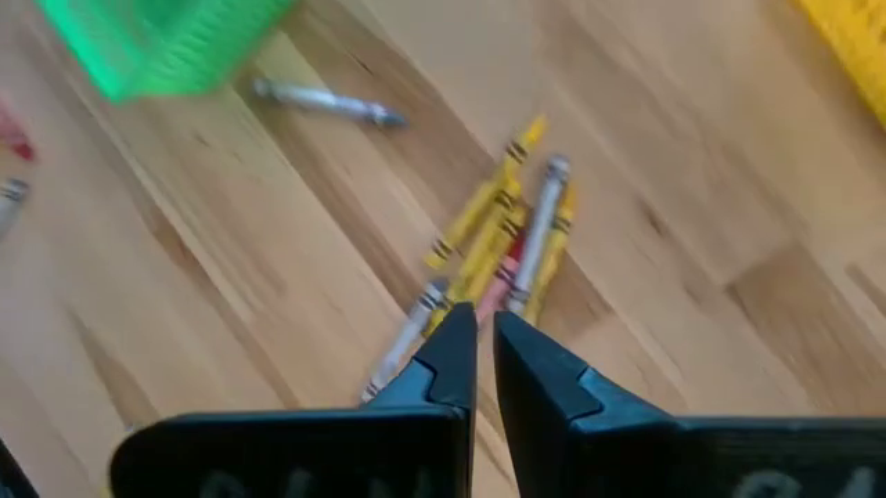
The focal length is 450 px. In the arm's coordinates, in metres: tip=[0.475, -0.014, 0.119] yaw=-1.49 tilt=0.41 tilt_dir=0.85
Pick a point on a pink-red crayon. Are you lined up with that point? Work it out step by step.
Pink-red crayon: pixel (503, 281)
Where the gripper would land: (540, 271)
Gap right in the picture ≈ -0.019 m
Gap up in the picture ≈ -0.006 m
Picture right, in the arm's axes = (cos(yaw), sin(yaw)) = (cos(-1.49), sin(-1.49)) = (0.081, -0.997)
Picture up, in the arm's axes = (-sin(yaw), cos(yaw)) = (0.997, 0.081)
Move = gap right × picture right + gap up × picture up = -0.019 × (0.081, -0.997) + (-0.006) × (0.997, 0.081) = (-0.008, 0.018) m
New position = tip + move = (0.475, -0.014) + (-0.008, 0.018) = (0.467, 0.004) m
Distance to move = √((-0.008)² + 0.018²) = 0.01970 m
Lined up (within 0.02 m)? 0.01970 < 0.02, so yes
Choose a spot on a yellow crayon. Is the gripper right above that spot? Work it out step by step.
Yellow crayon: pixel (521, 145)
Where the gripper would land: (540, 271)
Gap right in the picture ≈ -0.010 m
Gap up in the picture ≈ 0.062 m
Picture right, in the arm's axes = (cos(yaw), sin(yaw)) = (cos(-1.49), sin(-1.49)) = (0.081, -0.997)
Picture up, in the arm's axes = (-sin(yaw), cos(yaw)) = (0.997, 0.081)
Move = gap right × picture right + gap up × picture up = -0.010 × (0.081, -0.997) + 0.062 × (0.997, 0.081) = (0.061, 0.015) m
New position = tip + move = (0.475, -0.014) + (0.061, 0.015) = (0.536, 0.001) m
Distance to move = √(0.061² + 0.015²) = 0.063 m
Lined up (within 0.02 m)? 0.063 ≥ 0.02, so no
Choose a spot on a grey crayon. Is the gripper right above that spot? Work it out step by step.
Grey crayon: pixel (314, 98)
Where the gripper would land: (540, 271)
Gap right in the picture ≈ -0.123 m
Gap up in the picture ≈ 0.092 m
Picture right, in the arm's axes = (cos(yaw), sin(yaw)) = (cos(-1.49), sin(-1.49)) = (0.081, -0.997)
Picture up, in the arm's axes = (-sin(yaw), cos(yaw)) = (0.997, 0.081)
Move = gap right × picture right + gap up × picture up = -0.123 × (0.081, -0.997) + 0.092 × (0.997, 0.081) = (0.082, 0.130) m
New position = tip + move = (0.475, -0.014) + (0.082, 0.130) = (0.557, 0.116) m
Distance to move = √(0.082² + 0.130²) = 0.154 m
Lined up (within 0.02 m)? 0.154 ≥ 0.02, so no
